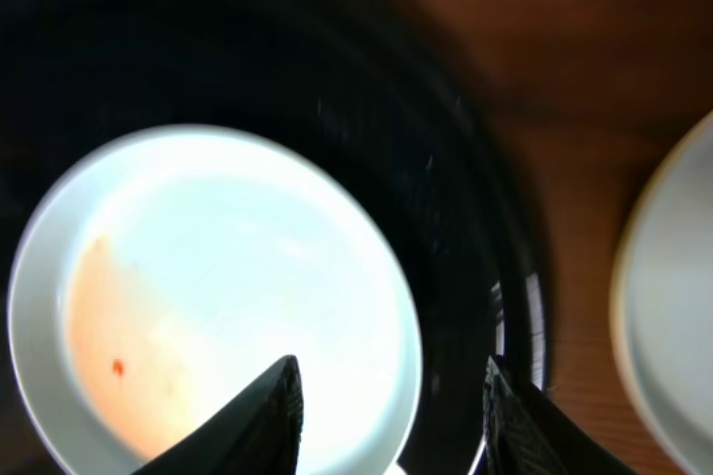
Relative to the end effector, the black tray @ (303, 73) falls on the left.
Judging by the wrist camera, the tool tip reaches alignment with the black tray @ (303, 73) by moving up.
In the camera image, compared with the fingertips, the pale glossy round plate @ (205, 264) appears higher.
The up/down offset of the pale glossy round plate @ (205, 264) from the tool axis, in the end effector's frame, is 0.022 m down.
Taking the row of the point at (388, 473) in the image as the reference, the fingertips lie above it.
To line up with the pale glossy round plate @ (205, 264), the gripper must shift left.
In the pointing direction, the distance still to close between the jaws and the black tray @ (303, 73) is 0.117 m.
